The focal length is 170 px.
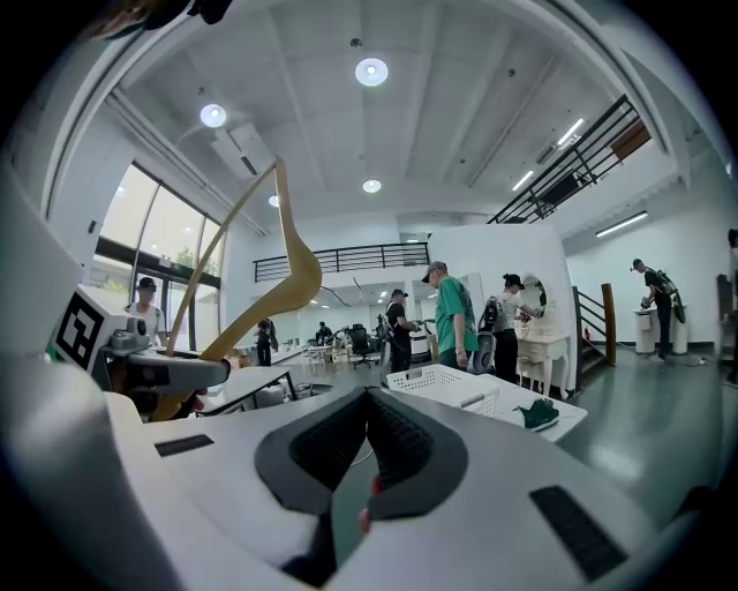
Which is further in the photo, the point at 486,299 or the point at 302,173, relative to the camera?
the point at 302,173

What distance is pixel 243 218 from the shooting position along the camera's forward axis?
449.8 cm

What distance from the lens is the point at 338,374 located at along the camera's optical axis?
3.778 m

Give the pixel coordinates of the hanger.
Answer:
(302, 272)

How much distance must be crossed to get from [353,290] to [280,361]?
10.857 ft

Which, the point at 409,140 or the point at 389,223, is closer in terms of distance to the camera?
the point at 409,140

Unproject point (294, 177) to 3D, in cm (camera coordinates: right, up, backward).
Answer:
(-231.2, 375.3, -451.1)

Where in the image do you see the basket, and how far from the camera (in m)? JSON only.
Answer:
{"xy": [444, 380], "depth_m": 0.681}

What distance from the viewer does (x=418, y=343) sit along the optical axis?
4.313m

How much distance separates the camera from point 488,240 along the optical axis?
2.692 meters

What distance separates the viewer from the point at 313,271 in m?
0.241

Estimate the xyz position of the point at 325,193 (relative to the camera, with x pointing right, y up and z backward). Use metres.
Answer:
(-1.506, 3.636, -5.402)

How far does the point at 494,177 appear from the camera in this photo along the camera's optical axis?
4.915 metres

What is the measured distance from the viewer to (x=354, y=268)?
207.08 inches

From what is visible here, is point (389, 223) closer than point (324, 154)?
No

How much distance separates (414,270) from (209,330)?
5.961 metres

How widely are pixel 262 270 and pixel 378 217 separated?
4.347m

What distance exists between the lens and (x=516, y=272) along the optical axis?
2174mm

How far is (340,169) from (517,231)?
4.921 m
